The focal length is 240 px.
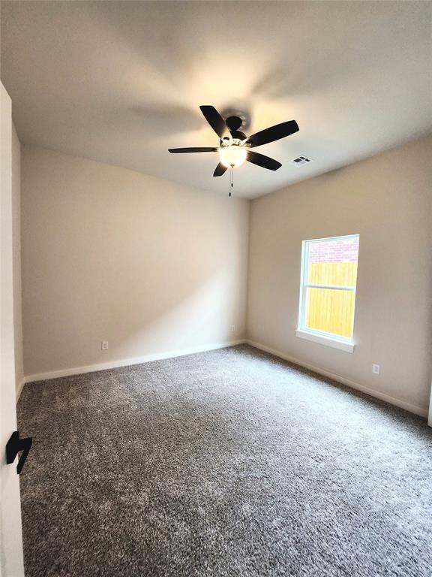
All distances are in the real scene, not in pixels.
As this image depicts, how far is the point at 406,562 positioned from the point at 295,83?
2984 millimetres

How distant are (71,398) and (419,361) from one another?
373 cm

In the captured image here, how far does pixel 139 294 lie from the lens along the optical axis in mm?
3684

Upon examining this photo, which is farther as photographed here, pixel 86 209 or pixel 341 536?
pixel 86 209

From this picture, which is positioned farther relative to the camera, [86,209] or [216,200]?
[216,200]

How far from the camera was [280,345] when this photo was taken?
4137 mm

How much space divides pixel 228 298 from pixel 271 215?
1689 millimetres

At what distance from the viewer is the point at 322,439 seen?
2.11 metres

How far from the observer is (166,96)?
1973mm

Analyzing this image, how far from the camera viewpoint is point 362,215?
301cm

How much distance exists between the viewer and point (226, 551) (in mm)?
1244

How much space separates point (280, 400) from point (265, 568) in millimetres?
1643

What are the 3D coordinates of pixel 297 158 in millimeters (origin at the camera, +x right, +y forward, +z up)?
(994, 2975, 1590)

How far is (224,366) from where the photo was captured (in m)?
3.70

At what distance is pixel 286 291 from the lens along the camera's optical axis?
405cm

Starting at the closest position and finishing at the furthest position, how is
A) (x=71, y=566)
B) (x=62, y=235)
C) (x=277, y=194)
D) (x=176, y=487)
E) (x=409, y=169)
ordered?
1. (x=71, y=566)
2. (x=176, y=487)
3. (x=409, y=169)
4. (x=62, y=235)
5. (x=277, y=194)

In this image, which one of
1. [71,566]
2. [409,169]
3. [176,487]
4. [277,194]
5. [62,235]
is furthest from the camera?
[277,194]

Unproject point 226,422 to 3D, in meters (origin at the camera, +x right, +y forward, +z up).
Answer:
(0.10, 2.32, -1.28)

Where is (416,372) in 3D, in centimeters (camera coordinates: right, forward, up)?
(212, 257, -88)

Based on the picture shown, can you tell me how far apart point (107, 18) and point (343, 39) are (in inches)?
55.0

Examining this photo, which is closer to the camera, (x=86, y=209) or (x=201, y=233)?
(x=86, y=209)

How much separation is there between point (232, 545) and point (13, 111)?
12.1 ft

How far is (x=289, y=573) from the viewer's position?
3.83 ft
